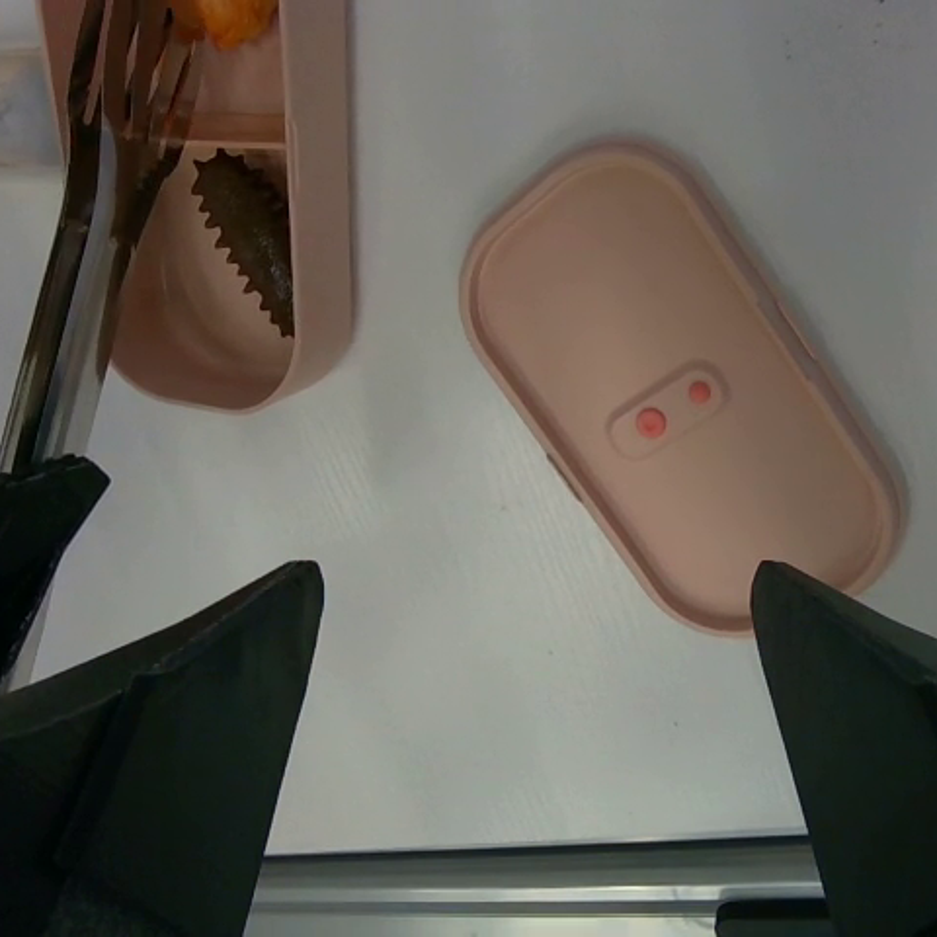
Query: If the wrist camera were remounted upside down, on which side of the lid would the gripper show up in its photos, right or left?
Result: right
Query: In an image editor, if I drag the gripper horizontally until it overlaps the lid, which direction, left or right, do I drag?
Result: right
